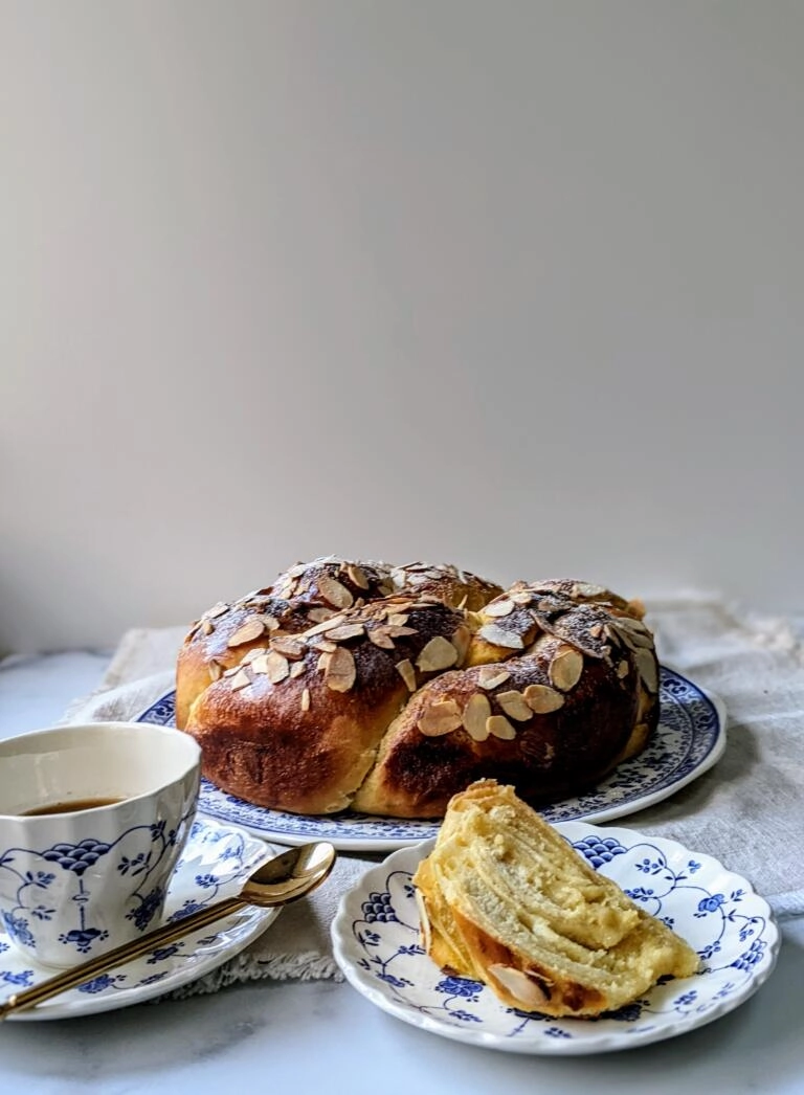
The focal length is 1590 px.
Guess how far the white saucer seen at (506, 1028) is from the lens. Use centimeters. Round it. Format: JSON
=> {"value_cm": 54}
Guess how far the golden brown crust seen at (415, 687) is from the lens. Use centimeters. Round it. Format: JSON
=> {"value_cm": 71}
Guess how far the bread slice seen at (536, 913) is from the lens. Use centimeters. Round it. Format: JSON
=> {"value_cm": 56}
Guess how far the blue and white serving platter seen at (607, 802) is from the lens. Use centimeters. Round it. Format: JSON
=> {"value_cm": 70}
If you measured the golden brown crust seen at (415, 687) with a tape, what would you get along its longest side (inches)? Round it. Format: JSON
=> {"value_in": 8}
